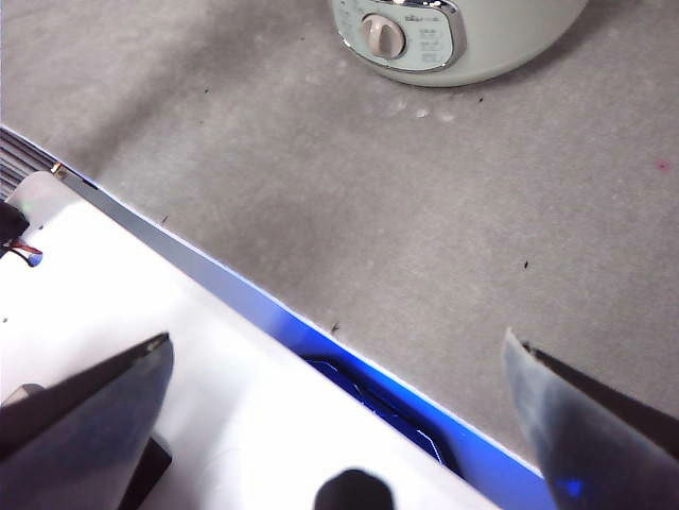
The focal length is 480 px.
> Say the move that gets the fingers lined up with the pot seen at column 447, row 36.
right by 77 mm, up by 94 mm
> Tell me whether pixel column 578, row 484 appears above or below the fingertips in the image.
below
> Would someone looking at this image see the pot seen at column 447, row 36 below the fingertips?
no
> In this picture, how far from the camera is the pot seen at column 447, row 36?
roughly 367 mm
